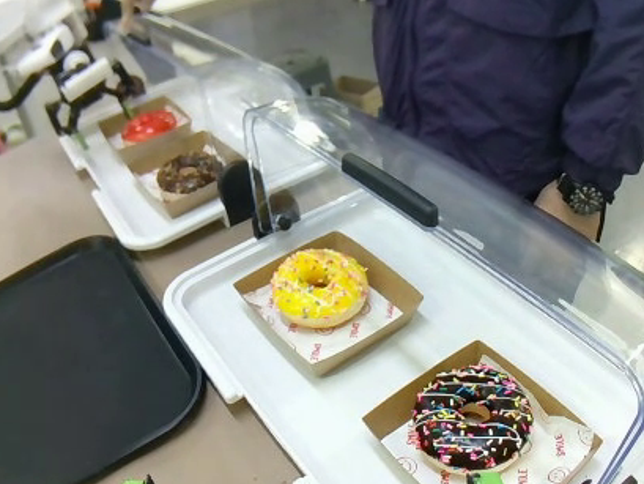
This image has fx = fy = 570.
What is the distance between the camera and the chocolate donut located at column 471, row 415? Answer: Around 41.1 cm.
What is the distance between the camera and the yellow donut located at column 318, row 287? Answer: Around 53.1 cm.
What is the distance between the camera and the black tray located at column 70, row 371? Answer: Around 52.2 cm.
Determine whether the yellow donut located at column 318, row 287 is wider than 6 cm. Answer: Yep.
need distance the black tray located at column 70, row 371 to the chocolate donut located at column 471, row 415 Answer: Around 38.6 cm.
